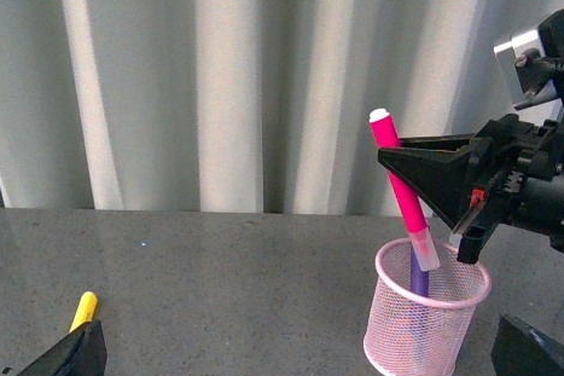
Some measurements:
fingertips → the pink pen (meters) = 0.24
the yellow marker forward separation from the jaw tips along the approach axis (meters) = 0.30
the yellow marker lateral side relative to the gripper = left
